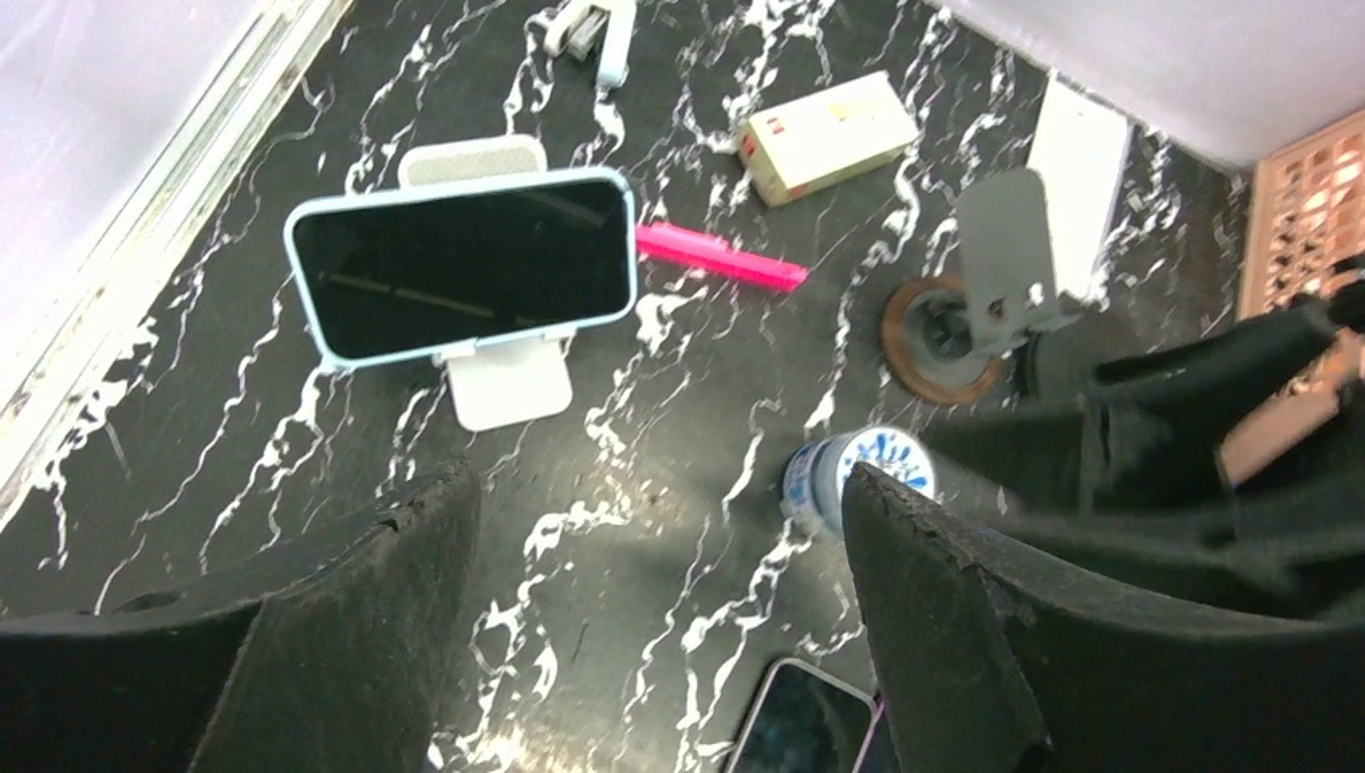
In image coordinates where y increases downward, which object has the bigger y value: the phone at 485,261 or the wooden disc at 950,395? the wooden disc
When handing tools across in bottom-to-top image order, which of the wooden disc at 950,395 or the phone at 485,261 passes over last? the phone
Is the wooden disc at 950,395 closest to the left or right edge of the photo? right
Sweeping the phone at 485,261 closer to the wooden disc at 950,395: fingers go on which side of the phone at 485,261, right or left, in the camera view? left
